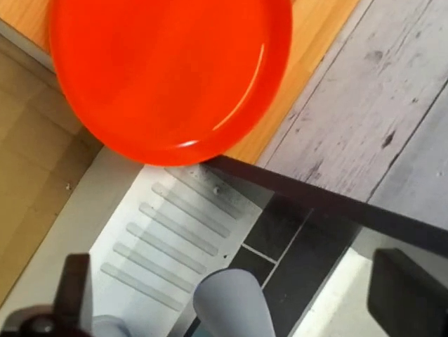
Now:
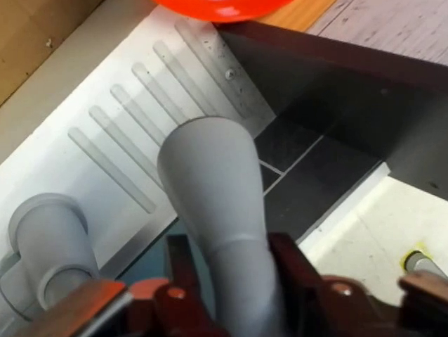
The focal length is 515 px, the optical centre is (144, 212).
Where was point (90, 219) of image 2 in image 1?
[131, 328]
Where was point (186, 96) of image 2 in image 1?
[186, 215]
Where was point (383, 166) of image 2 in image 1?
[351, 250]
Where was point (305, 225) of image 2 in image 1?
[301, 305]
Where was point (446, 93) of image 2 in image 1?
[364, 223]
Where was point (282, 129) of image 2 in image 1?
[270, 220]
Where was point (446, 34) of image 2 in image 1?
[371, 145]
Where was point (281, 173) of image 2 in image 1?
[275, 262]
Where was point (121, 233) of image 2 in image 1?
[158, 333]
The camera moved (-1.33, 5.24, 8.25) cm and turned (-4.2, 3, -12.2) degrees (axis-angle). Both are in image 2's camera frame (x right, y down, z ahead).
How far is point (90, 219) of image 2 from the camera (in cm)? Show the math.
Match in image 1: (131, 328)
Lens distortion: small
With the camera's turn undone = (131, 328) rotated by (4.2, -3, 12.2) degrees = (84, 281)
Disparity in y = 281 - 219 = 62 px
Pixels from centre = 281 - 212 = 69 px
Depth = (focal length * move down - pixels from centre * move ahead) / disparity = (515 * 5.24 - 69 * 8.25) / 62 = (2698.6 - 569.25) / 62 = 2129.35 / 62 = 34.3 cm
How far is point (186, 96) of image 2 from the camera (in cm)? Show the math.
Match in image 1: (186, 215)
Lens distortion: small
With the camera's turn undone = (186, 215) rotated by (4.2, -3, 12.2) degrees = (162, 183)
Disparity in y = 183 - 96 = 87 px
Pixels from centre = 183 - 212 = -29 px
Depth = (focal length * move down - pixels from centre * move ahead) / disparity = (515 * 5.24 - (-29) * 8.25) / 87 = (2698.6 - (-239.25)) / 87 = 2937.85 / 87 = 33.8 cm
